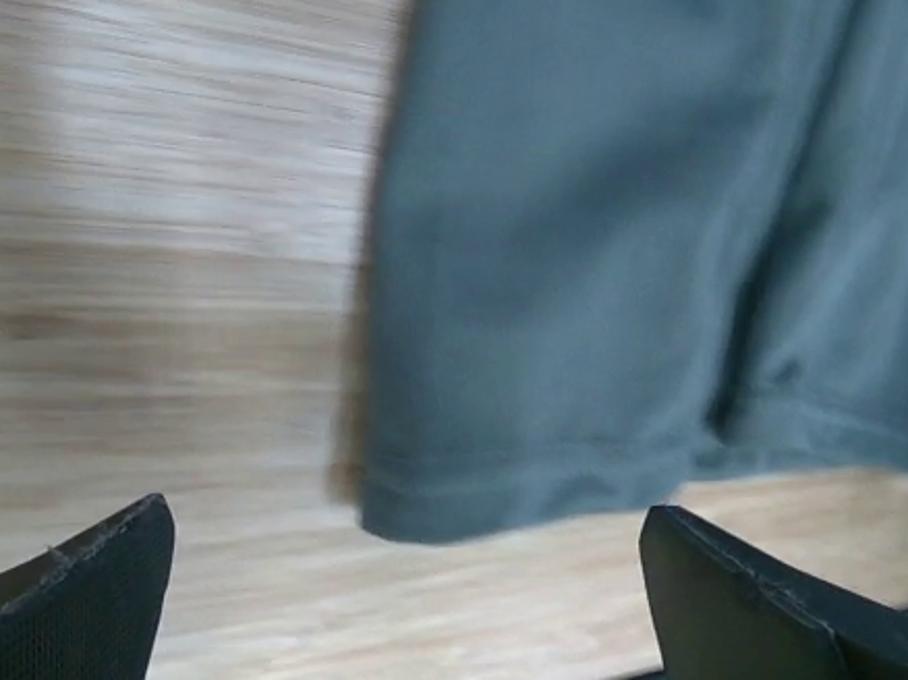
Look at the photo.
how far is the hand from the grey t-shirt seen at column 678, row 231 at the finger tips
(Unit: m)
0.10
